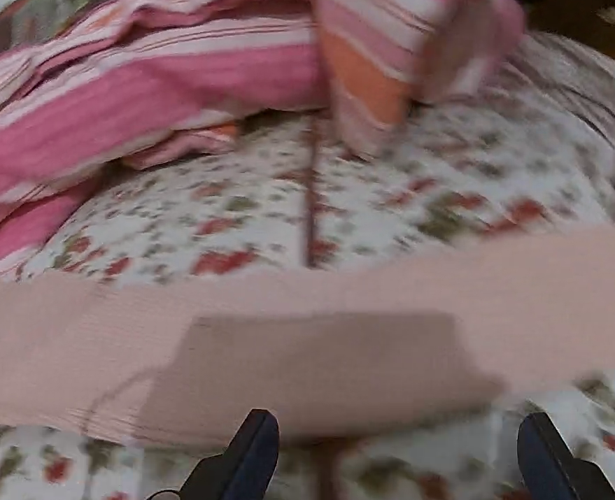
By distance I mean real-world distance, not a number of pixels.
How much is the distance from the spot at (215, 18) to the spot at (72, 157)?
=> Estimated: 17.8 centimeters.
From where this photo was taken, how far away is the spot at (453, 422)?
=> Close to 11.7 centimeters.
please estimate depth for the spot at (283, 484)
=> Approximately 11.4 centimeters.
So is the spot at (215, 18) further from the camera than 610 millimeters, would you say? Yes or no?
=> no
